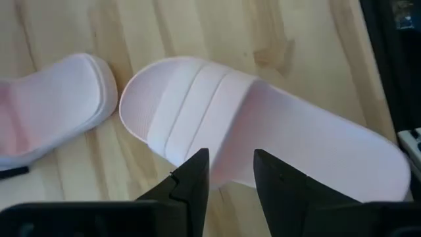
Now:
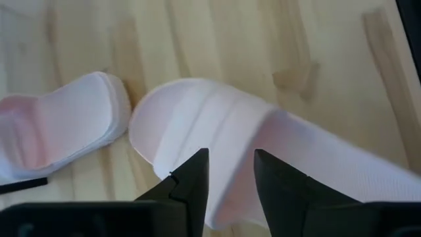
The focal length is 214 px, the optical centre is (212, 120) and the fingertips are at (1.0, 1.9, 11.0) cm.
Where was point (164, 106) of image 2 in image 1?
[153, 84]
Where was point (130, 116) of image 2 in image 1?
[119, 97]
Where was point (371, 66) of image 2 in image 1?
[336, 43]
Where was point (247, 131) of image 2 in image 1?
[234, 102]
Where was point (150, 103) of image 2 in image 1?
[139, 82]
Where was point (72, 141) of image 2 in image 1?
[56, 126]
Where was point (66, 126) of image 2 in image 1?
[48, 110]
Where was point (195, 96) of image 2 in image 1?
[184, 73]
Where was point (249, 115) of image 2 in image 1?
[235, 88]
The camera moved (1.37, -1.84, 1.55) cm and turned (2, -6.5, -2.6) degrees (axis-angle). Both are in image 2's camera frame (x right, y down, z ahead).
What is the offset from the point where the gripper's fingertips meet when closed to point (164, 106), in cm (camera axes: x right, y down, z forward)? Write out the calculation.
Same point in image 1: (153, 84)
Lens distortion: small
Corrected for the turn = (153, 84) rotated by (-2, 6.5, 2.6) degrees = (180, 90)
Parallax in x = 180 - 164 = 16 px
Pixels from centre = 180 - 212 = -32 px
Depth = (focal length · move right - pixels from centre · move ahead) / parallax = (214 · 1.37 - (-32) · 1.55) / 16 = (293.18 - (-49.6)) / 16 = 342.78 / 16 = 21.4 cm
Right of the camera = (x - centre x) · depth / focal length = (164 - 212) · 21.4 / 214 = -4.8 cm
Down from the camera = (y - centre y) · depth / focal length = (106 - 120) · 21.4 / 214 = -1.4 cm
Offset = (right, down, depth) - fingertips = (-4.8, -1.4, 21.4) - (1.0, 1.9, 11.0) = (-5.8, -3.3, 10.4) cm
Would the fingertips close on that exact spot? no
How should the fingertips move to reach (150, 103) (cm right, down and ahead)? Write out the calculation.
Same point in image 1: (139, 82)
Lens distortion: small
Corrected for the turn = (139, 82) rotated by (-2, 6.5, 2.6) degrees = (167, 88)
Parallax in x = 167 - 150 = 17 px
Pixels from centre = 167 - 212 = -45 px
Depth = (focal length · move right - pixels from centre · move ahead) / parallax = (214 · 1.37 - (-45) · 1.55) / 17 = (293.18 - (-69.75)) / 17 = 362.93 / 17 = 21.3 cm
Right of the camera = (x - centre x) · depth / focal length = (150 - 212) · 21.3 / 214 = -6.2 cm
Down from the camera = (y - centre y) · depth / focal length = (103 - 120) · 21.3 / 214 = -1.7 cm
Offset = (right, down, depth) - fingertips = (-6.2, -1.7, 21.3) - (1.0, 1.9, 11.0) = (-7.2, -3.6, 10.3) cm
Would the fingertips close on that exact spot? no
